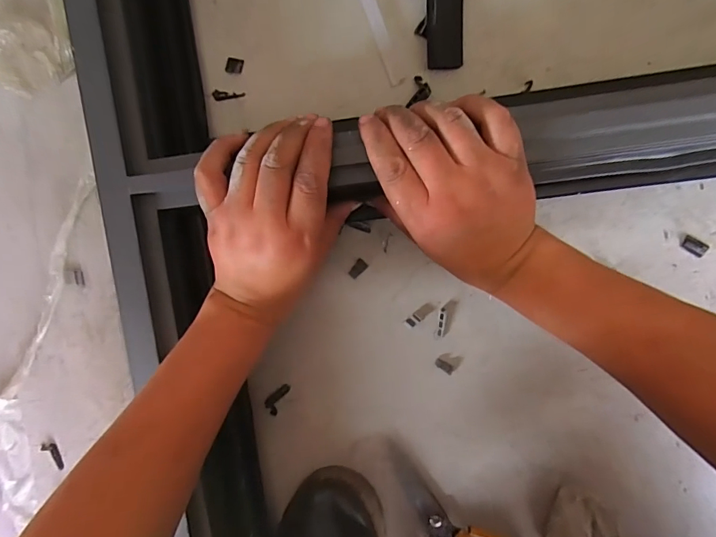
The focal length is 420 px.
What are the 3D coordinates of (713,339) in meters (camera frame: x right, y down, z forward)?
(0.191, 0.038, 0.226)

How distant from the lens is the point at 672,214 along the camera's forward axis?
34.2 centimetres

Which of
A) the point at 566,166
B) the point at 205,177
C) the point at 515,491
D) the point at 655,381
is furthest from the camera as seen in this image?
the point at 515,491

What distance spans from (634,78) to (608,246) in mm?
134

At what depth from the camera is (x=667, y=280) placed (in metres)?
0.348

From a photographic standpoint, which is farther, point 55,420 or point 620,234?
point 55,420

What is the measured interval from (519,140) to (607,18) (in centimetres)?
17.0

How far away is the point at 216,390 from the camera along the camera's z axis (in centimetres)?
27.4

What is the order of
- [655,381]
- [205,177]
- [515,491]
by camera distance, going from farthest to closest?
1. [515,491]
2. [205,177]
3. [655,381]

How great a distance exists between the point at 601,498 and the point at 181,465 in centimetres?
35.3

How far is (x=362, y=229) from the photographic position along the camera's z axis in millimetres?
363

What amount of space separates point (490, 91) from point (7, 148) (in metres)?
0.434

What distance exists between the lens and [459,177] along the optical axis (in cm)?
25.4

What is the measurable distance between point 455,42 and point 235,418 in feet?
1.202

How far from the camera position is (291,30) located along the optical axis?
35.7 centimetres

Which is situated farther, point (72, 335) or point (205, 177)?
point (72, 335)

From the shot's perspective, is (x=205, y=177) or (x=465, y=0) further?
(x=465, y=0)

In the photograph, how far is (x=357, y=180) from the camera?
29.8 centimetres

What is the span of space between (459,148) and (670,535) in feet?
1.313

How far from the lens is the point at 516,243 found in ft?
0.890

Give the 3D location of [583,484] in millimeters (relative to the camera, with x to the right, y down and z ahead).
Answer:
(201, 193, 374)

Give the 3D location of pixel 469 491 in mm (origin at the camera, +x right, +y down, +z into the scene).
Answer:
(103, 205, 386)

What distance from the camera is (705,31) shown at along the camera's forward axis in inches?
12.62
